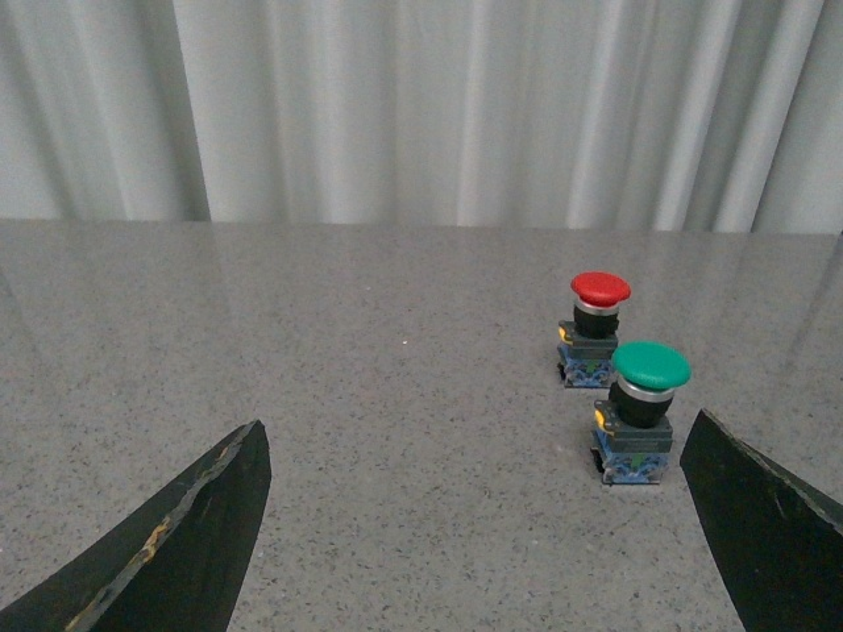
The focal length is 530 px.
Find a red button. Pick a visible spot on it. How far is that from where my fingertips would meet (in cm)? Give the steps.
Where the fingertips would meet: pixel (474, 419), depth ≈ 10.2 cm
Red button: pixel (598, 289), depth ≈ 33.8 cm
Ahead = object depth − fingertip depth = 33.8 − 10.2 = 23.6 cm
Right of the fingertips ≈ 10.4 cm
Down from the fingertips ≈ -4.1 cm
Distance = √(ahead² + right² + down²) = √(23.6² + 10.4² + (-4.1)²) = 26.1 cm
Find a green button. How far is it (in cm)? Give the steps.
Location: (651, 365)
Opposite edges: (615, 366), (689, 366)
Size in the image = 689 − 615 = 74 px
True size ≈ 3.5 cm
Depth = focal length × true size ÷ size in the image = 530 × 3.5 ÷ 74 = 25.1 cm
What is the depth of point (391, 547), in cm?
25.4
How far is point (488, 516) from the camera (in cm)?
27.0
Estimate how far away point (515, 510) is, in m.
0.274
